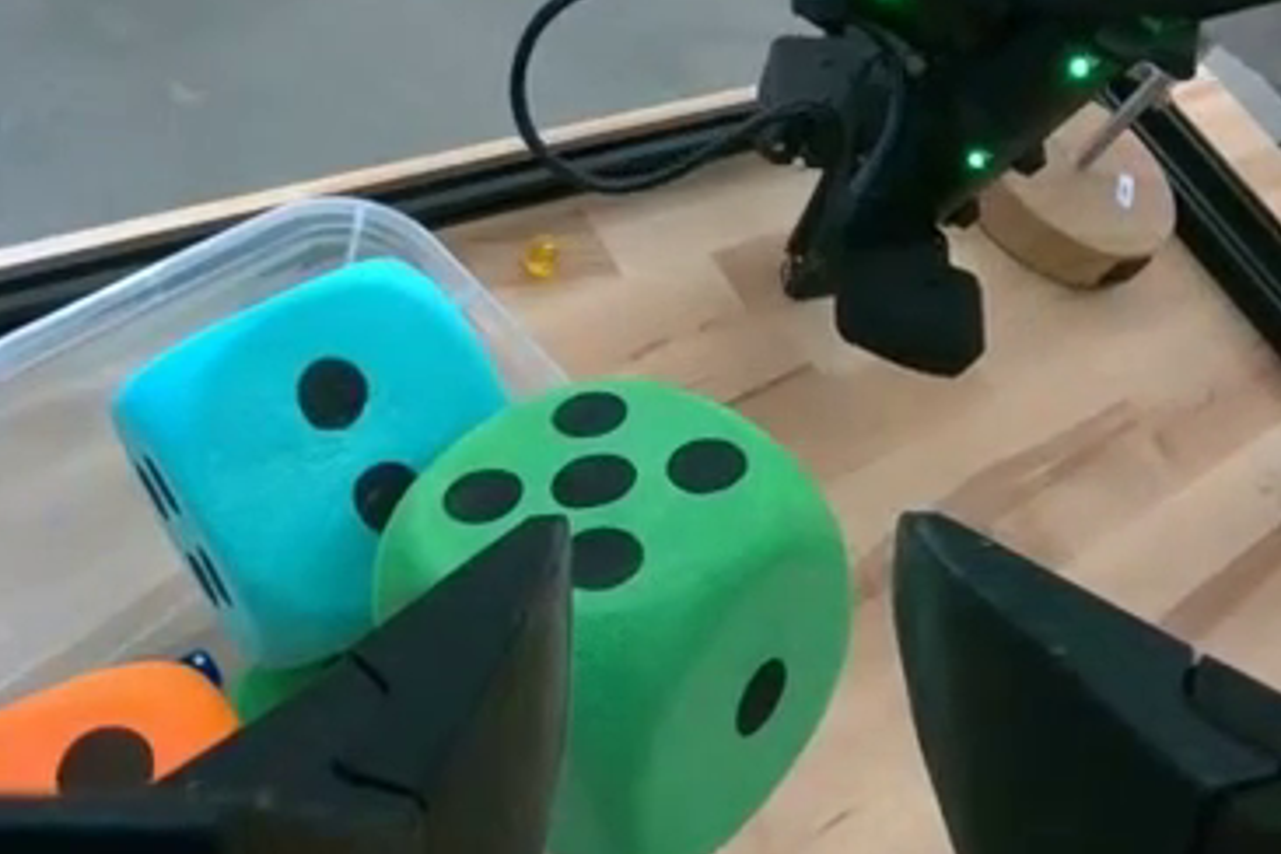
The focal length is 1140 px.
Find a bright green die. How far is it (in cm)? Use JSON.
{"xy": [712, 558], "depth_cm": 21.4}
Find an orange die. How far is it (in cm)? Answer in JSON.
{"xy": [113, 729], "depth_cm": 22.2}
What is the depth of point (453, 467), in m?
0.245
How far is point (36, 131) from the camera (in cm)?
148.4
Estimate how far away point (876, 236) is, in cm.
47.3
